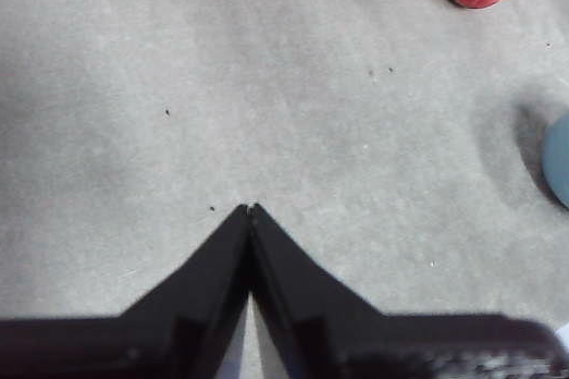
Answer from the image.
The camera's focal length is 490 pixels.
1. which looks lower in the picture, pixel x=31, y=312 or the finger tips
pixel x=31, y=312
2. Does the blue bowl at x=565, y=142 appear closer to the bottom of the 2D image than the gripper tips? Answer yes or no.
no
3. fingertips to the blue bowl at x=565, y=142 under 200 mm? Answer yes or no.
no
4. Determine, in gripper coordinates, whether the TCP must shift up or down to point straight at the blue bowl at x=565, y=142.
down
